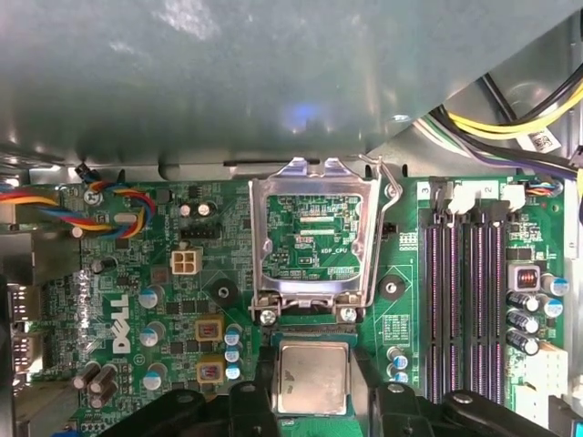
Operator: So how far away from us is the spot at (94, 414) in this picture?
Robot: 160mm.
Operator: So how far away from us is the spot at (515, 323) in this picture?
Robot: 157mm.
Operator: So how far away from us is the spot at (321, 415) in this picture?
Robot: 157mm.
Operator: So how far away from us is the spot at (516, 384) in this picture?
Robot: 164mm.
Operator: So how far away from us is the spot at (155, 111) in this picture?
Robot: 79mm.
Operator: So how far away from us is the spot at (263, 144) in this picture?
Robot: 122mm.
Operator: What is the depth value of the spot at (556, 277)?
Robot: 159mm.
